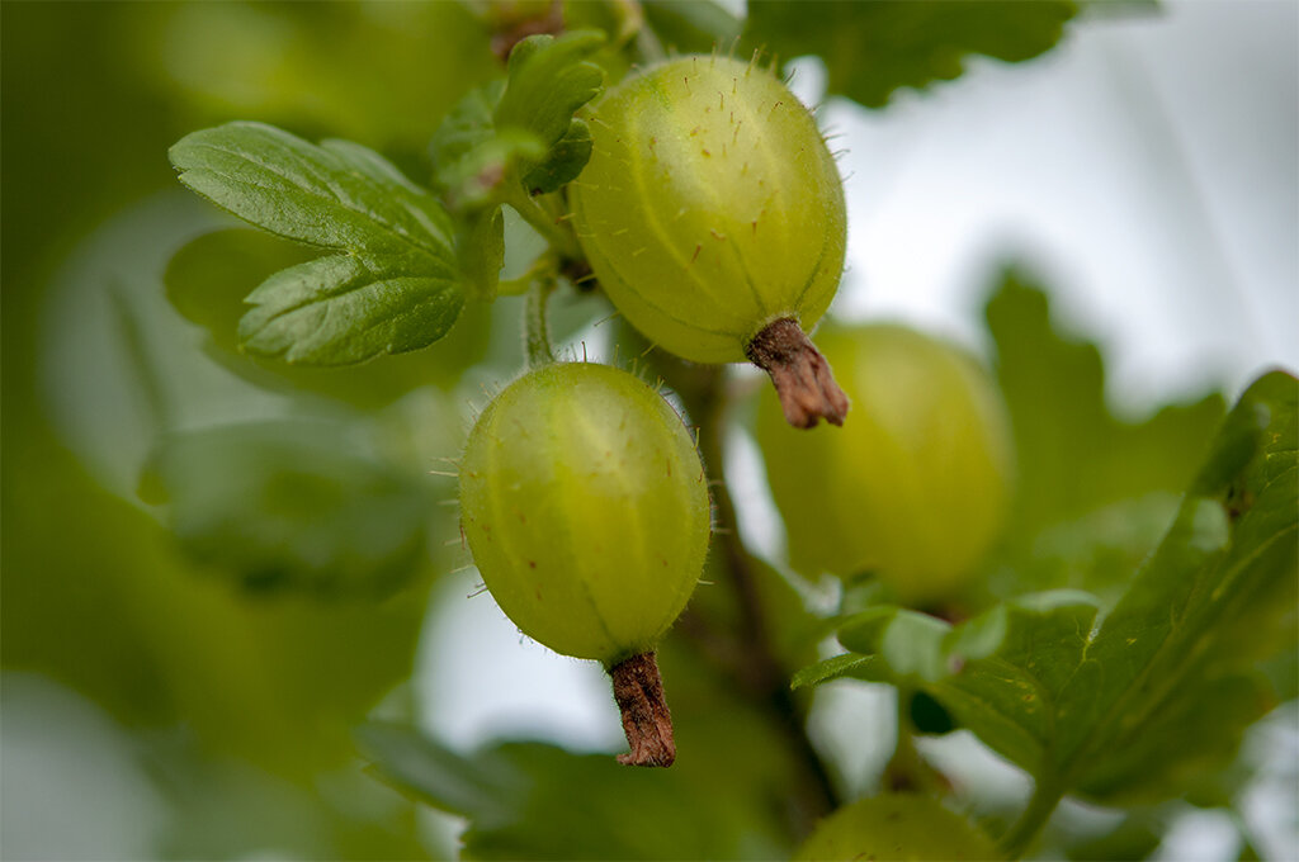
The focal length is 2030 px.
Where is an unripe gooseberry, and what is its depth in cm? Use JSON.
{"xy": [589, 526], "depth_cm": 11.5}
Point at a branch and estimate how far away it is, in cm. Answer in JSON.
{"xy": [747, 596], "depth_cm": 15.4}
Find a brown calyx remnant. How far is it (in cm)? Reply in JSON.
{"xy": [643, 711], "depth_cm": 11.6}
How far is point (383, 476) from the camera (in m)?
0.176
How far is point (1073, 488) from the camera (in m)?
0.193
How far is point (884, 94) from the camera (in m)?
0.160
